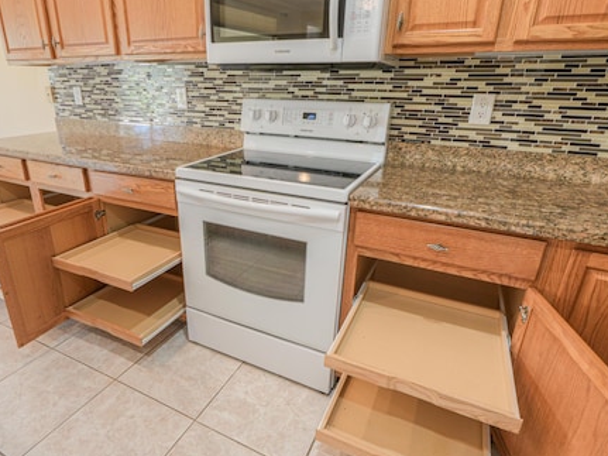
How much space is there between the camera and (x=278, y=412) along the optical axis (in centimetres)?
147

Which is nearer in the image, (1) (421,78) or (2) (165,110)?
(1) (421,78)

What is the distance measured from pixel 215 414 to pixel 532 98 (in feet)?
5.61

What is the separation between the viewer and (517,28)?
47.6 inches

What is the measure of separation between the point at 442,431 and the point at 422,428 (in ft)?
0.20

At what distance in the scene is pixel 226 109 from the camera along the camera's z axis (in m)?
1.96

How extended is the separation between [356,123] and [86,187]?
4.35 ft

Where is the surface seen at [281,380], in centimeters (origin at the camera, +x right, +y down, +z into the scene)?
(-11, 67, 162)

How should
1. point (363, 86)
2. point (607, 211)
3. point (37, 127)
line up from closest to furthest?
point (607, 211) → point (363, 86) → point (37, 127)

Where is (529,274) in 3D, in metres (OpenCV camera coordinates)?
(0.64, 0.13, 1.14)

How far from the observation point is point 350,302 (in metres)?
1.41

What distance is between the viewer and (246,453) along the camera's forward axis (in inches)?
51.2

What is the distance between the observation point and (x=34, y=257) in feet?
4.80

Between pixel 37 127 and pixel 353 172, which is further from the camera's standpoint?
pixel 37 127

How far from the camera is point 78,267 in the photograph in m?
1.49

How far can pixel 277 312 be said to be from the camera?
1490mm

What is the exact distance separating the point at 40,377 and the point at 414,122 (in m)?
1.98

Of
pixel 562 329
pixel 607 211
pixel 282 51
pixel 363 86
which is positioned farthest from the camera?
pixel 363 86

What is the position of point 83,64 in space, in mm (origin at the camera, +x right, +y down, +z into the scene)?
(-1414, -1047, 2199)

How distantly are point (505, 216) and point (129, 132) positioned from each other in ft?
6.88

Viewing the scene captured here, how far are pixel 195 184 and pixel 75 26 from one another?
4.01 feet

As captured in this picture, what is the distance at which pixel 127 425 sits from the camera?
4.43ft

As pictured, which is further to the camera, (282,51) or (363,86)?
(363,86)
